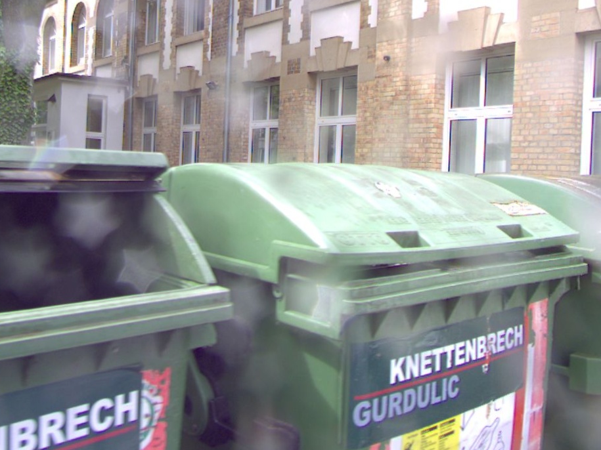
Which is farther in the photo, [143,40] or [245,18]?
[143,40]

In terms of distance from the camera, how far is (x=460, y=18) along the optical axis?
33.0 ft

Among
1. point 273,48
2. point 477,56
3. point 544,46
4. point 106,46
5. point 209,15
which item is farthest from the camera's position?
point 106,46

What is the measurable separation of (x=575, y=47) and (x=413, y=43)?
246 cm

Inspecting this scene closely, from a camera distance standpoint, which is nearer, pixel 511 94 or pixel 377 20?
pixel 511 94

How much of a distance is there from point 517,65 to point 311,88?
433 centimetres

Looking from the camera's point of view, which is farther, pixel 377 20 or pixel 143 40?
pixel 143 40

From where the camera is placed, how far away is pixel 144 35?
17.0 m

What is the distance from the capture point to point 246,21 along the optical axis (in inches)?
549

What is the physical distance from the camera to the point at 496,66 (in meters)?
10.6

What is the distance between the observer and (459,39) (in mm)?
10152

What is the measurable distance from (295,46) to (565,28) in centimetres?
521

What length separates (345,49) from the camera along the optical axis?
11.8 m

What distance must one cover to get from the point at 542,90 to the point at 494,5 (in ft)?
4.66

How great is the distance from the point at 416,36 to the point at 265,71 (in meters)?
4.06

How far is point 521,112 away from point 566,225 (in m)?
7.59

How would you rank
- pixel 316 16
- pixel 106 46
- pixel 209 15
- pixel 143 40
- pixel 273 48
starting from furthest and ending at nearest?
pixel 106 46 → pixel 143 40 → pixel 209 15 → pixel 273 48 → pixel 316 16

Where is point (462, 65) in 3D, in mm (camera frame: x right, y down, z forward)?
(2577, -2522, 11015)

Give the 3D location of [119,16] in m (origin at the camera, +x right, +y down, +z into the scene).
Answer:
(-5.27, -5.89, 18.03)

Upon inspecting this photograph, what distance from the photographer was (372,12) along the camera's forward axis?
11369 millimetres

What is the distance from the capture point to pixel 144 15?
1775 cm

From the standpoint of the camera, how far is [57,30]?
21638mm

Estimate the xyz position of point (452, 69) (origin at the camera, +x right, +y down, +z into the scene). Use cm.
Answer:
(244, -246, 1103)
